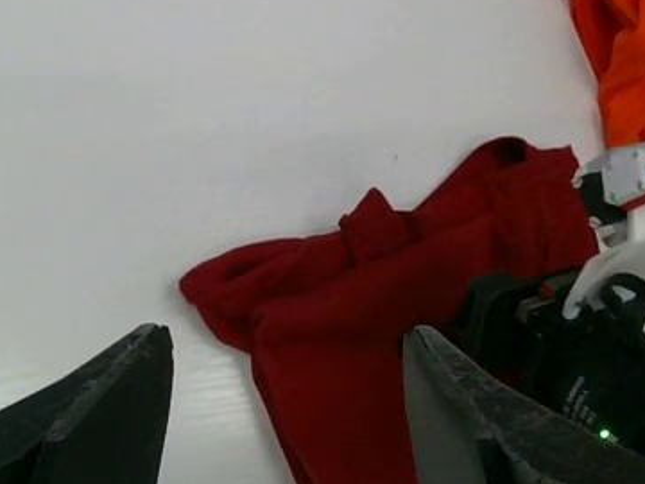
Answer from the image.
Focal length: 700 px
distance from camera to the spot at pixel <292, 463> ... 39 cm
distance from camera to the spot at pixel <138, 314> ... 39 cm
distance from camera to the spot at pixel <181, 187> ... 42 cm
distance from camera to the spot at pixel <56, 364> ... 36 cm
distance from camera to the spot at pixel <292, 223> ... 43 cm
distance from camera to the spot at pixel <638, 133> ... 54 cm
